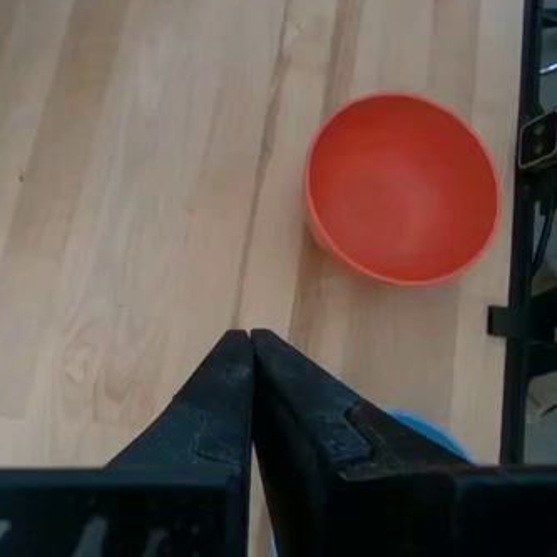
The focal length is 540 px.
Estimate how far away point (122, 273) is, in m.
0.432
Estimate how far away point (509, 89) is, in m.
0.508
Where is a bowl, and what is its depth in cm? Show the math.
Position in the image: (402, 186)
Edges: (402, 94), (402, 285)
Size in pixels = 285 − 94 = 191 px
Real size ≈ 14.7 cm
Distance from the camera = focal length × real size / size in pixels = 540 × 14.7 / 191 = 41.6 cm
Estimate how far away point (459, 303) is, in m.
0.456
